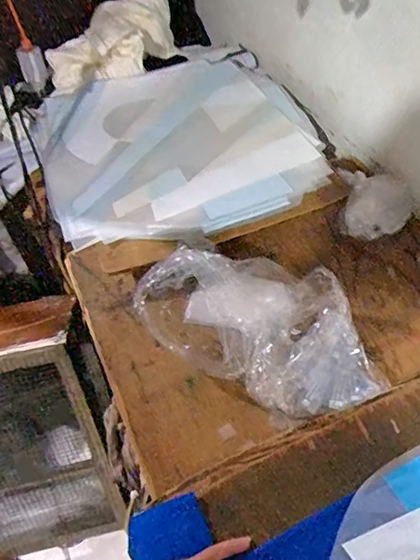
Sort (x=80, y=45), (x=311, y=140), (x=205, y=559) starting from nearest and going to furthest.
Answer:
(x=205, y=559) → (x=311, y=140) → (x=80, y=45)

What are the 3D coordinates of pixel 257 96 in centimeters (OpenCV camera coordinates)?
(10.8, -41.3, 109.6)

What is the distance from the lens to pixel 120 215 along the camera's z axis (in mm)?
854

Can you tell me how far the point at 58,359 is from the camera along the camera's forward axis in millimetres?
1005

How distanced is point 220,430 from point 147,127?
0.698 metres

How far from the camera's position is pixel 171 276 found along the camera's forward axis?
715mm

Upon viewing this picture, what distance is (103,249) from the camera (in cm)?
83.3

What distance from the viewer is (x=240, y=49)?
4.263 ft

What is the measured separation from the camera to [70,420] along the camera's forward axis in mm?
1335

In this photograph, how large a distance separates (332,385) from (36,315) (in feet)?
2.390

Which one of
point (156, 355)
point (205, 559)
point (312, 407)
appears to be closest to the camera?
point (205, 559)

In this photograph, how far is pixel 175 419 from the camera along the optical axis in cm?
67.8

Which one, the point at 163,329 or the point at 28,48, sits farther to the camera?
the point at 28,48

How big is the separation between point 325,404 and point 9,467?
1041 millimetres

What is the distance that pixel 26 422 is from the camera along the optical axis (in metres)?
1.303

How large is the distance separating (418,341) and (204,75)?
2.592 ft

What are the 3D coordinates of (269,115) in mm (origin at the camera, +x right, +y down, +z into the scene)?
(127, -353, 1044)

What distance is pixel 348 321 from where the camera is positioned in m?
0.734

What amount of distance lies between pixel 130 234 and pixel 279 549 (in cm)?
52.4

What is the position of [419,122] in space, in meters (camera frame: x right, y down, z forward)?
(0.360, -0.271, 0.830)

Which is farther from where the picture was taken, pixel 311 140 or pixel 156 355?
pixel 311 140

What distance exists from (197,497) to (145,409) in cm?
15.5
